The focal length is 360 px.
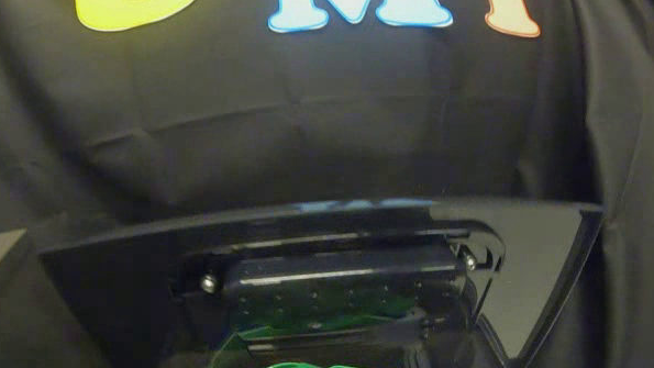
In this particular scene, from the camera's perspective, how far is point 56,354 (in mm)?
192

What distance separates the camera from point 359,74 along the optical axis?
687mm

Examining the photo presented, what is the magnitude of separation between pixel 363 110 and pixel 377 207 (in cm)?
55.1

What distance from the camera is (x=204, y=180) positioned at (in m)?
0.727

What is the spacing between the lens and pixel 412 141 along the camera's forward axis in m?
0.741

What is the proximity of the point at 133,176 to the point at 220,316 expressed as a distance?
0.622 m

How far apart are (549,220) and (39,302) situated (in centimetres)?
36.6

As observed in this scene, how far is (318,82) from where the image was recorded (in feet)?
2.260

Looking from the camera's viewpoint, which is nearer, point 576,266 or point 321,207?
point 321,207

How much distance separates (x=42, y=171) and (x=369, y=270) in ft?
2.721

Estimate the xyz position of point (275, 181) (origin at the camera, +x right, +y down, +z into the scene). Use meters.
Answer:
(-0.105, -0.007, 0.739)

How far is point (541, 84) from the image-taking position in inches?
29.60

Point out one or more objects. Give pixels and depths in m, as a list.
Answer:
- glossy dark lid (335, 285): 0.185 m

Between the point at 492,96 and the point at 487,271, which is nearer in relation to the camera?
the point at 487,271

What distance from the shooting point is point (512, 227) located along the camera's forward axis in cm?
20.2

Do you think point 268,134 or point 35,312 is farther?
point 268,134

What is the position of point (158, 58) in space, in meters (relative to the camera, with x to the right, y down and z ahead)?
(-0.324, -0.319, 0.645)

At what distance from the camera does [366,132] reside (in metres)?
0.725
